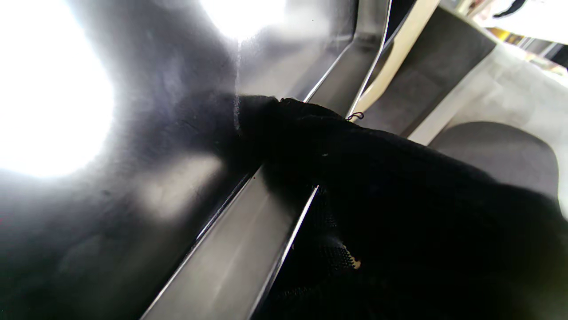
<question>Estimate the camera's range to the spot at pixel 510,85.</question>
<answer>Estimated at 25.7 in.</answer>
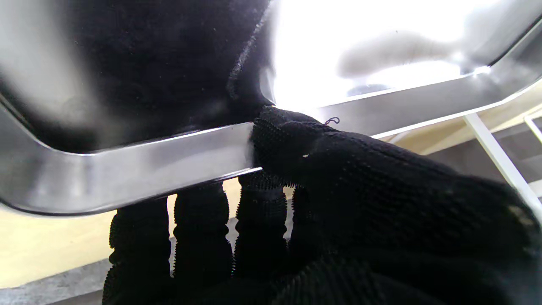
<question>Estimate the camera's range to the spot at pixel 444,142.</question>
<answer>Estimated at 16.0 in.</answer>
